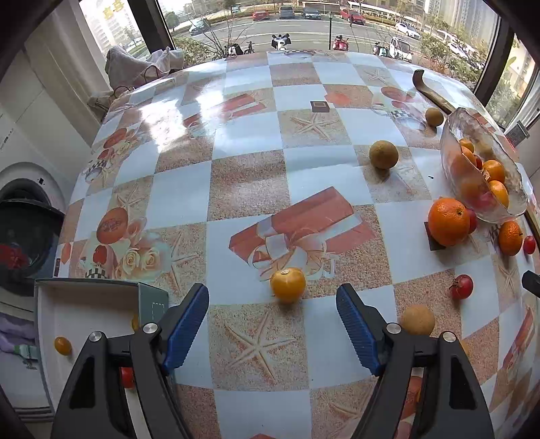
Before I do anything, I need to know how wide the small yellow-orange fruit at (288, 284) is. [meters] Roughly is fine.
0.02

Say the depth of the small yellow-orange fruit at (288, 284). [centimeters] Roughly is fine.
12

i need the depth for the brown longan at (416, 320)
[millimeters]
98

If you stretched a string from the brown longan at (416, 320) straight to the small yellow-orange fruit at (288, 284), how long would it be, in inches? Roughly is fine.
3

